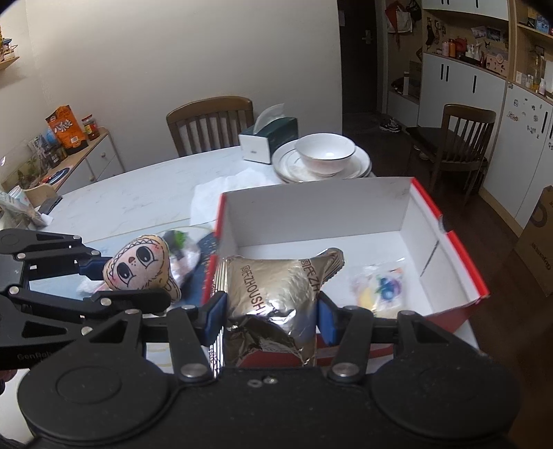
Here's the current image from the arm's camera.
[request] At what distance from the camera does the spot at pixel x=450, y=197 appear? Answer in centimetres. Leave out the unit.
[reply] 155.5
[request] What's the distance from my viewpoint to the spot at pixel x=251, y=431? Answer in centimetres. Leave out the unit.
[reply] 3.8
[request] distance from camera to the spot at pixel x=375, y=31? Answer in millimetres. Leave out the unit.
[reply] 2052
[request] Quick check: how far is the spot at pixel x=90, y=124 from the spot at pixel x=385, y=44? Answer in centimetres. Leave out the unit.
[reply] 292.0
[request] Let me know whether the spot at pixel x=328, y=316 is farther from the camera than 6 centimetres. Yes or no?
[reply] yes
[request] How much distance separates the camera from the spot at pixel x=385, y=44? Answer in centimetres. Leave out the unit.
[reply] 207.2
